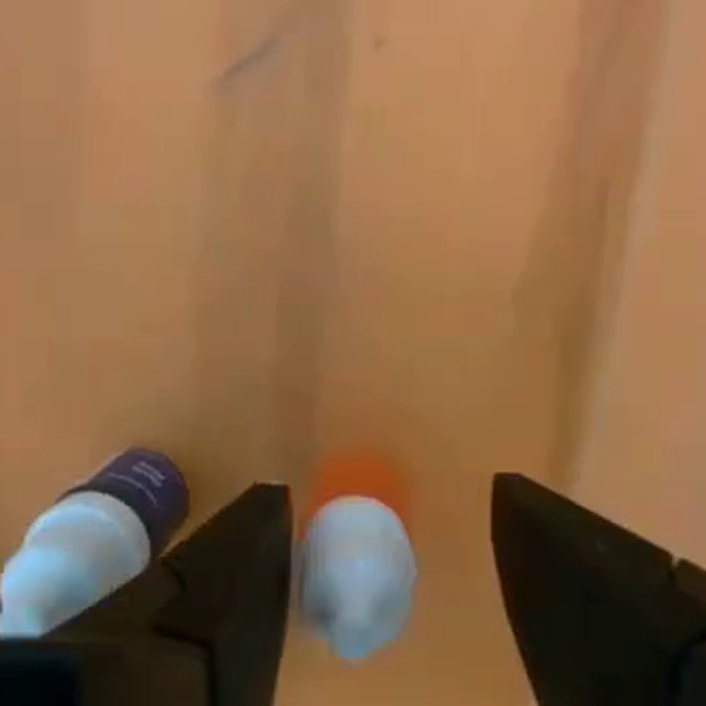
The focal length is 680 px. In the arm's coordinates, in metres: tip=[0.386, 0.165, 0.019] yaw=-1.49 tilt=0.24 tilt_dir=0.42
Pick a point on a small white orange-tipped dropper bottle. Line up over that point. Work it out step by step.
Small white orange-tipped dropper bottle: pixel (357, 559)
Where the gripper would land: (395, 499)
Error right in the picture ≈ -0.005 m
Error up in the picture ≈ -0.004 m
Picture right, in the arm's axes = (cos(yaw), sin(yaw)) = (cos(-1.49), sin(-1.49)) = (0.081, -0.997)
Picture up, in the arm's axes = (-sin(yaw), cos(yaw)) = (0.997, 0.081)
Move = error right × picture right + error up × picture up = -0.005 × (0.081, -0.997) + (-0.004) × (0.997, 0.081) = (-0.004, 0.005) m
Goal = tip + move = (0.386, 0.165) + (-0.004, 0.005) = (0.382, 0.170) m
Length of the move = √((-0.004)² + 0.005²) = 0.006 m
Lined up to begin with (within 0.02 m)? 0.006 < 0.02, so yes
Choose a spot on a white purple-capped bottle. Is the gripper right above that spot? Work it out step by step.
White purple-capped bottle: pixel (91, 536)
Where the gripper would land: (395, 499)
Error right in the picture ≈ -0.042 m
Error up in the picture ≈ -0.001 m
Picture right, in the arm's axes = (cos(yaw), sin(yaw)) = (cos(-1.49), sin(-1.49)) = (0.081, -0.997)
Picture up, in the arm's axes = (-sin(yaw), cos(yaw)) = (0.997, 0.081)
Move = error right × picture right + error up × picture up = -0.042 × (0.081, -0.997) + (-0.001) × (0.997, 0.081) = (-0.004, 0.042) m
Goal = tip + move = (0.386, 0.165) + (-0.004, 0.042) = (0.382, 0.207) m
Length of the move = √((-0.004)² + 0.042²) = 0.042 m
Lined up (within 0.02 m)? 0.042 ≥ 0.02, so no
